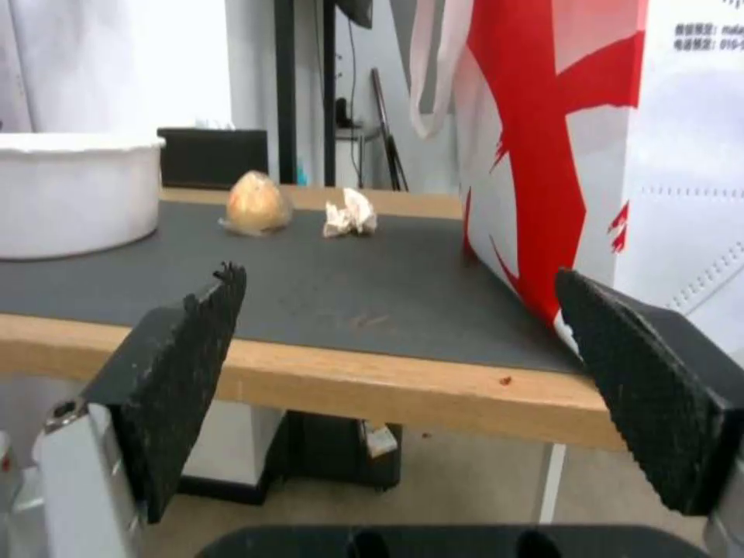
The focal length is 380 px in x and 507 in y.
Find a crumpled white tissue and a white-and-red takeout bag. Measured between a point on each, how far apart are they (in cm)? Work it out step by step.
Crumpled white tissue: at (350, 213), depth ~ 53.2 cm
White-and-red takeout bag: at (590, 139), depth ~ 22.4 cm
Gap across the image ~ 16.2 cm
Depth gap = 53.2 - 22.4 = 30.8 cm
Straight-line distance = sqrt(gap across the image**2 + depth gap**2) = sqrt(16.2**2 + 30.8**2) = 34.8 cm
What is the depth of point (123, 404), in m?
0.072
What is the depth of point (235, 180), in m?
0.804
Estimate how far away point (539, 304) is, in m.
0.276
